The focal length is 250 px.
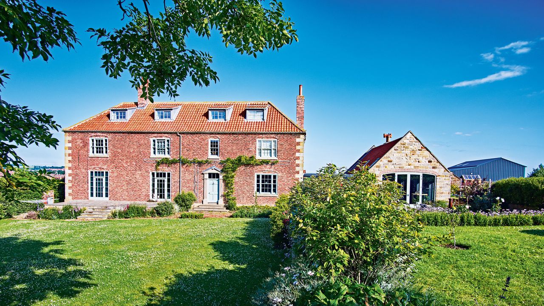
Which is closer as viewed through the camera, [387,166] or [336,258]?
[336,258]

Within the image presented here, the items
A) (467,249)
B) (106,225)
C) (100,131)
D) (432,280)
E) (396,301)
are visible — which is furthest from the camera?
(100,131)

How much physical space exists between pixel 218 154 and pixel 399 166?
14282 millimetres

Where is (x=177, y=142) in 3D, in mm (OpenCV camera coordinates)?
(-8187, -897, 21781)

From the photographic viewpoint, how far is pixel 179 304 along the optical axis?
6.37m

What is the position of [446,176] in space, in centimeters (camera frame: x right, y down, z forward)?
(1245, 165, 1798)

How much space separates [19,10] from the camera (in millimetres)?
3982

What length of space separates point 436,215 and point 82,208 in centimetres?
2442

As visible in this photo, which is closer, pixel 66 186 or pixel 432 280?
pixel 432 280

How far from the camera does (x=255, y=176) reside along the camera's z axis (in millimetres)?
21484

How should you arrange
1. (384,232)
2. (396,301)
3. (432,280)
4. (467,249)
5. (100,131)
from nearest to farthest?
(396,301) → (384,232) → (432,280) → (467,249) → (100,131)

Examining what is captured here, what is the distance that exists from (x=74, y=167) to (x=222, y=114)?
45.0 ft

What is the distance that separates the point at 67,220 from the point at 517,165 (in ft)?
165

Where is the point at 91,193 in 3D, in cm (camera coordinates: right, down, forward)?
(-1575, 354, 2206)

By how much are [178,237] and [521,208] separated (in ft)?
75.8

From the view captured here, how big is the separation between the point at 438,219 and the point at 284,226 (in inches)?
371

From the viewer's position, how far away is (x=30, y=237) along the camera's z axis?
13.0 m

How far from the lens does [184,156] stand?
2170 cm

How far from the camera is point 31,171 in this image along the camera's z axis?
4938mm

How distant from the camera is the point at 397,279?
495 centimetres

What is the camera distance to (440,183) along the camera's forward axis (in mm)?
17969

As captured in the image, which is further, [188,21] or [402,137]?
[402,137]

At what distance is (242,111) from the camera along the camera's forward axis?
23.3 metres
